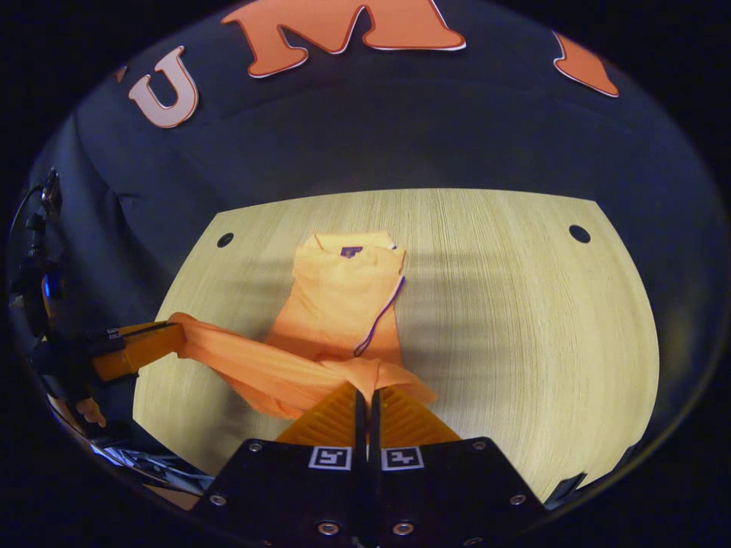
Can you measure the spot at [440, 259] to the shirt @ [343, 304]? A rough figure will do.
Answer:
about 19 cm
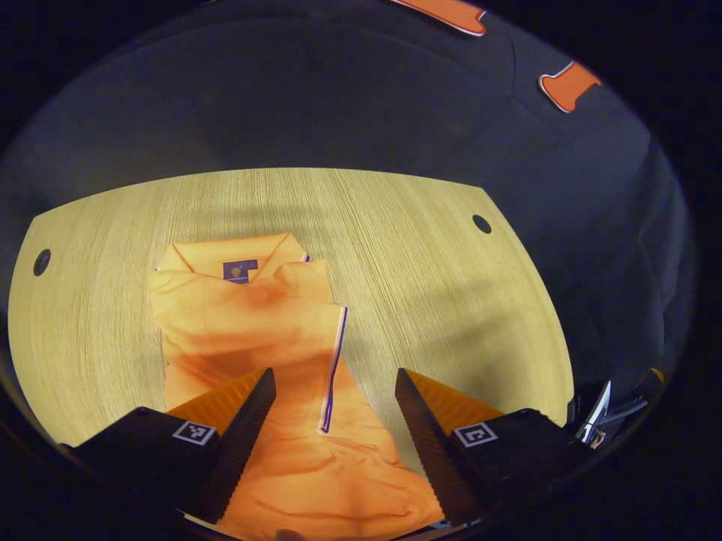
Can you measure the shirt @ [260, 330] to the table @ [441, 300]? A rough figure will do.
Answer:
about 24 cm
